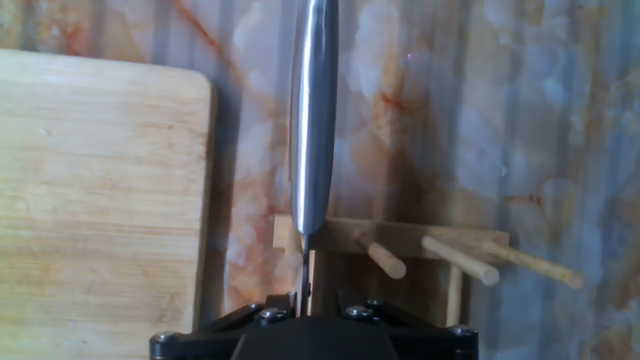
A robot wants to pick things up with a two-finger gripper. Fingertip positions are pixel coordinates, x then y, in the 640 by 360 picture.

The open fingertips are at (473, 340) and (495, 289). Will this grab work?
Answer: No

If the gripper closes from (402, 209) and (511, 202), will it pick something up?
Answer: No

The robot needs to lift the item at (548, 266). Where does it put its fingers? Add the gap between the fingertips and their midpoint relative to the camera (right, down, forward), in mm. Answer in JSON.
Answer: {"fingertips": [[522, 288], [543, 237]], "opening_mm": 30, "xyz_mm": [117, 48, 252]}

